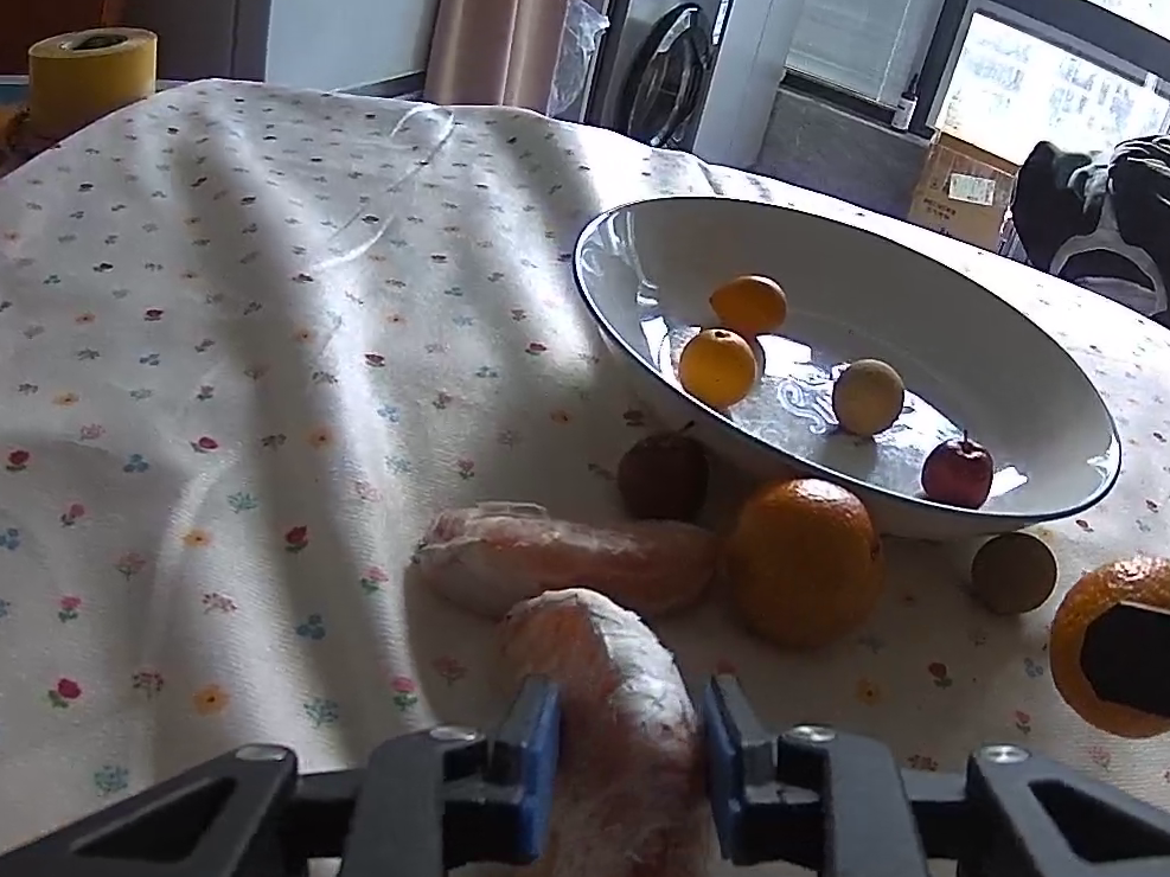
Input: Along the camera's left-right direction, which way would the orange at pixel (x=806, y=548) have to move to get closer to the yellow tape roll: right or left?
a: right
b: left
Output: b: left
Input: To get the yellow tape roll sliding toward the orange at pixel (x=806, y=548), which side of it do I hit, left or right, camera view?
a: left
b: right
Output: a: left
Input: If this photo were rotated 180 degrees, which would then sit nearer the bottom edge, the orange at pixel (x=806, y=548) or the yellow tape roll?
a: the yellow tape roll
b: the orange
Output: a: the yellow tape roll
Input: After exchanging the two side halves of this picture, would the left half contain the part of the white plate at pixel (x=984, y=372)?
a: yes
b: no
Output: a: yes
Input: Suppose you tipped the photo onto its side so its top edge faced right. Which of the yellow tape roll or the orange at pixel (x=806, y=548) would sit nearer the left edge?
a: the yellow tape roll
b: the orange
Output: b: the orange
